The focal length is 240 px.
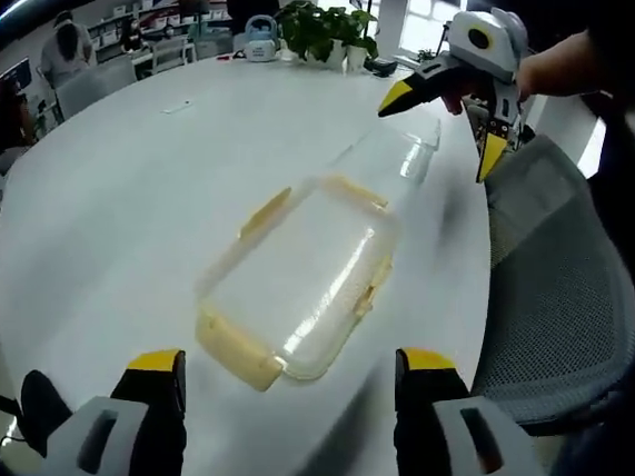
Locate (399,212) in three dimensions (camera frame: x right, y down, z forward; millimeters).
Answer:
(89, -27, 242)

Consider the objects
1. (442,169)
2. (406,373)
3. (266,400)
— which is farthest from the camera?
(442,169)

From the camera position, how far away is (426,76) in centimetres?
18.8

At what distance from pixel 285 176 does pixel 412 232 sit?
0.148 meters

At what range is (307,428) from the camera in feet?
0.363

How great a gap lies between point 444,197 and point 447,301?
156 mm

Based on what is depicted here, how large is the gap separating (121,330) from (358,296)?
18.9 cm

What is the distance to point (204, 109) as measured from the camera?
1.199 feet

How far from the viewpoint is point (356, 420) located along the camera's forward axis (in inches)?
4.59

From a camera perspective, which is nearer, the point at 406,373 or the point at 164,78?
the point at 406,373

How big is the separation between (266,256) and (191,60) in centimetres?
334.9

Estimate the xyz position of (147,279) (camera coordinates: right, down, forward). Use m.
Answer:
(-0.137, 0.034, 0.153)

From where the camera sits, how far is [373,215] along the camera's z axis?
0.233 m

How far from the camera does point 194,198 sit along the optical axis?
21.5 cm

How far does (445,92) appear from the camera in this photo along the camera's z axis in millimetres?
202

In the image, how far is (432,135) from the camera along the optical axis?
0.421 m

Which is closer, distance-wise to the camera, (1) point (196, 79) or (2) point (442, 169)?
(2) point (442, 169)

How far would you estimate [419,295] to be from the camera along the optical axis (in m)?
0.183

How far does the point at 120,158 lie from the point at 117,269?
0.219m

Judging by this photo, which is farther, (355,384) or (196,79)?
(196,79)

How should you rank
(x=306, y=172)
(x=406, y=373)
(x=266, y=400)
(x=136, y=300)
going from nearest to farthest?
(x=406, y=373), (x=266, y=400), (x=136, y=300), (x=306, y=172)

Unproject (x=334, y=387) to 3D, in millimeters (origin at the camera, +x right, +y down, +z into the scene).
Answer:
(12, 96, 130)

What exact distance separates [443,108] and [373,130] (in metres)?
0.509
